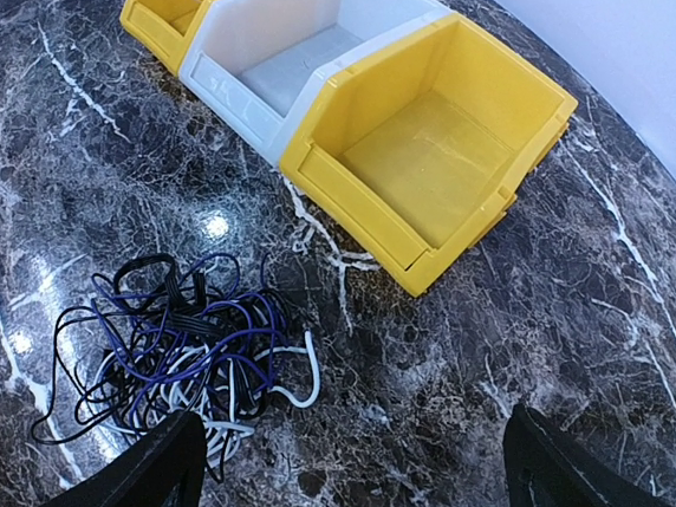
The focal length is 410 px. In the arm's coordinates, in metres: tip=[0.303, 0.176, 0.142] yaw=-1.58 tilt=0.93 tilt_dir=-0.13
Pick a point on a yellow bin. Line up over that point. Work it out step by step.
Yellow bin: at (417, 144)
Going straight down, the gripper lands at: (317, 430)
Gap right in the image ≈ 0.070 m
Gap up in the image ≈ 0.206 m
Image right, in the arm's axes = (cos(yaw), sin(yaw)) = (cos(-1.58), sin(-1.58)) = (-0.009, -1.000)
Image up, in the arm's axes = (-sin(yaw), cos(yaw)) = (1.000, -0.009)
Move = gap right * image right + gap up * image up = 0.070 * (-0.009, -1.000) + 0.206 * (1.000, -0.009) = (0.205, -0.072) m
New position = tip + move = (0.303, 0.176) + (0.205, -0.072) = (0.508, 0.104) m
Distance to move = sqrt(0.205^2 + (-0.072)^2) = 0.217 m
Lined up already (within 0.02 m)? 0.217 >= 0.02, so no
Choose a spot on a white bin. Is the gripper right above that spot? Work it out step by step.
White bin: at (271, 41)
Going straight down, the gripper lands at: (317, 430)
Gap right in the image ≈ -0.055 m
Gap up in the image ≈ 0.295 m
Image right, in the arm's axes = (cos(yaw), sin(yaw)) = (cos(-1.58), sin(-1.58)) = (-0.009, -1.000)
Image up, in the arm's axes = (-sin(yaw), cos(yaw)) = (1.000, -0.009)
Move = gap right * image right + gap up * image up = -0.055 * (-0.009, -1.000) + 0.295 * (1.000, -0.009) = (0.295, 0.052) m
New position = tip + move = (0.303, 0.176) + (0.295, 0.052) = (0.598, 0.228) m
Distance to move = sqrt(0.295^2 + 0.052^2) = 0.300 m
Lined up (within 0.02 m)? 0.300 >= 0.02, so no
